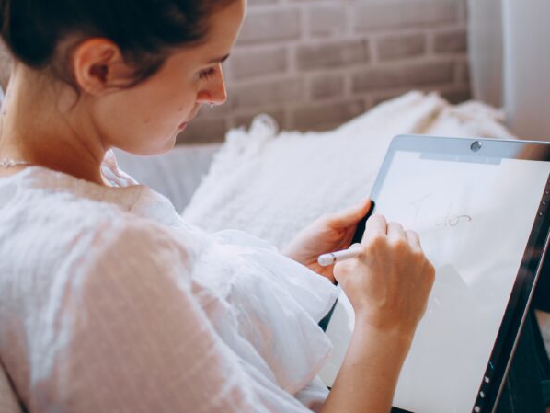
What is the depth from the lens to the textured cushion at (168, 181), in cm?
133.9
